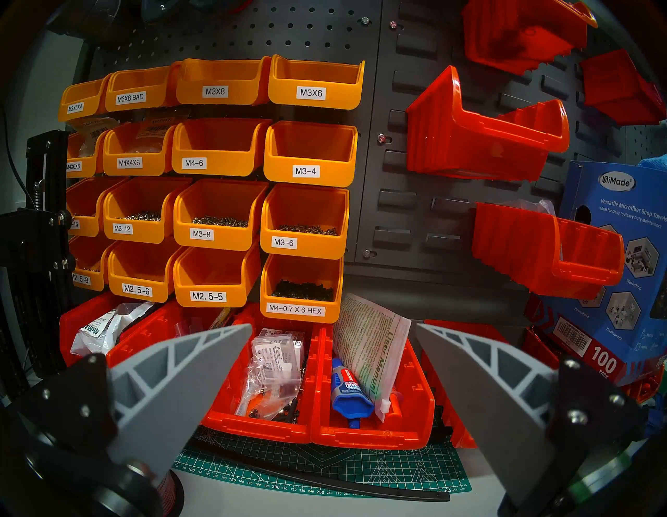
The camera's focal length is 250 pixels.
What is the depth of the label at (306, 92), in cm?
24.2
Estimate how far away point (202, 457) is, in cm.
26.0
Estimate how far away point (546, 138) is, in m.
0.160
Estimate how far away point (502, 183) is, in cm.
32.1
